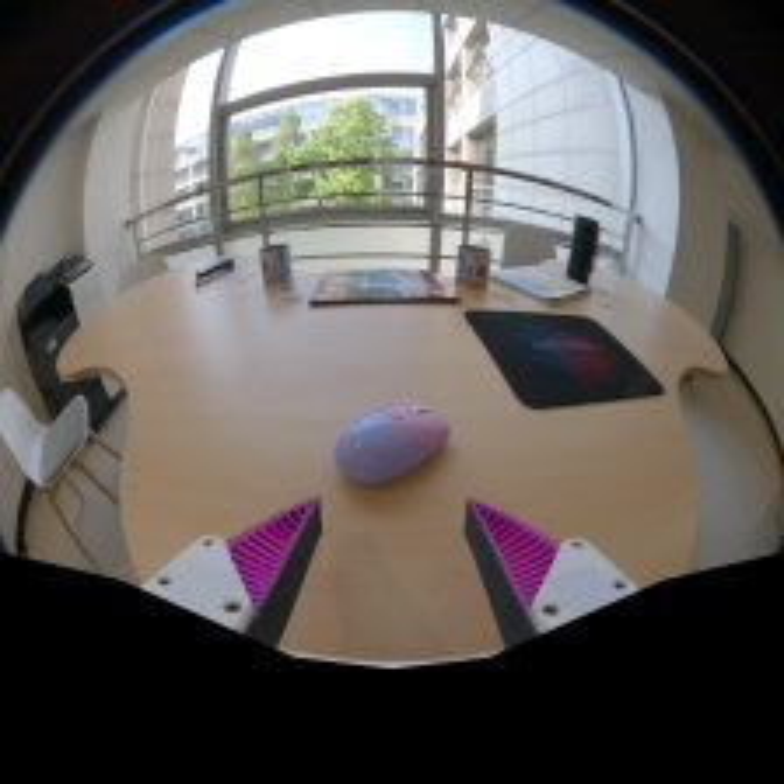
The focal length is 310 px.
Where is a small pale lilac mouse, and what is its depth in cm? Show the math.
Position in the image: (390, 439)
Endpoints: (341, 464), (435, 417)
Apparent size = √((435 − 341)² + (464 − 417)²) = 105 px
Actual size ≈ 8.5 cm
Distance from the camera = focal length × actual size / apparent size = 310 × 8.5 / 105 = 25.1 cm
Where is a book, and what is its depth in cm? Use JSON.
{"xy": [551, 288], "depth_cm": 62.0}
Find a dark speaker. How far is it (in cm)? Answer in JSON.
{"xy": [586, 232], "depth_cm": 65.3}
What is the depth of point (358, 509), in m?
0.217
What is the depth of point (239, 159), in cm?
144.5
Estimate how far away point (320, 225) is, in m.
1.742
